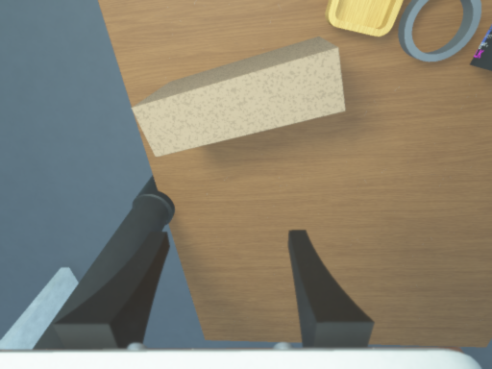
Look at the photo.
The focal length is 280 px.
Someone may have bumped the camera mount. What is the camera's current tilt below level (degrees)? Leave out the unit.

58

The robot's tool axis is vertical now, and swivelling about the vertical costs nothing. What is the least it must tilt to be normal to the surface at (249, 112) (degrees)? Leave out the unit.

0

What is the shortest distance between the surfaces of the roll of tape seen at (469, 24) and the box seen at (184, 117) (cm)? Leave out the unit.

11.1

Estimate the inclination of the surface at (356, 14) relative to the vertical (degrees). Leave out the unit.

90

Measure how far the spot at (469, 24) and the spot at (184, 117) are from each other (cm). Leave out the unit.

40.8

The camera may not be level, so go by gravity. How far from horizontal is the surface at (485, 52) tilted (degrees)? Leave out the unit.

90

